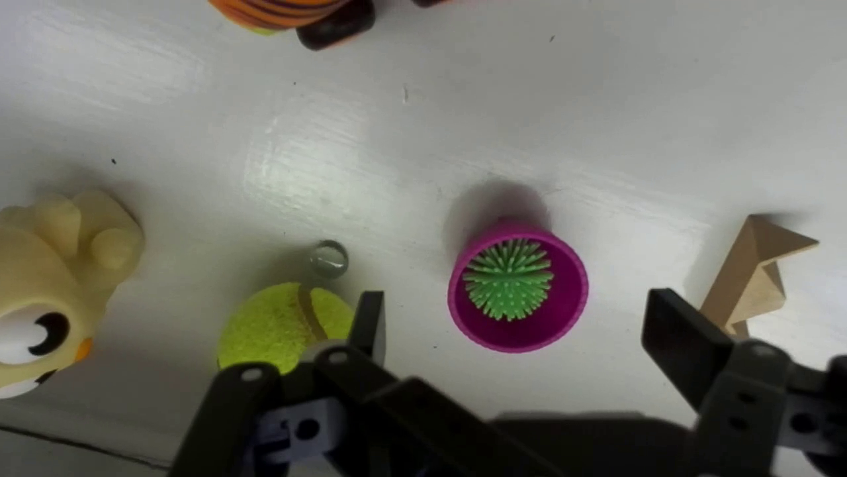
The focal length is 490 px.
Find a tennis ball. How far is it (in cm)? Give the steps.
Location: (274, 326)
Edge pixels: (218, 363), (335, 295)
Span in the image = sqrt((335 - 218)^2 + (363 - 295)^2) = 135 px
Physical span ≈ 5.5 cm
Distance = focal length * physical span / span in the image = 490 * 5.5 / 135 = 20.0 cm
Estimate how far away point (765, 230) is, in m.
0.217
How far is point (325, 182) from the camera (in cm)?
21.7
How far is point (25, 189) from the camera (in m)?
0.221
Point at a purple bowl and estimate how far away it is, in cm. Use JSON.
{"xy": [525, 335], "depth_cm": 22.3}
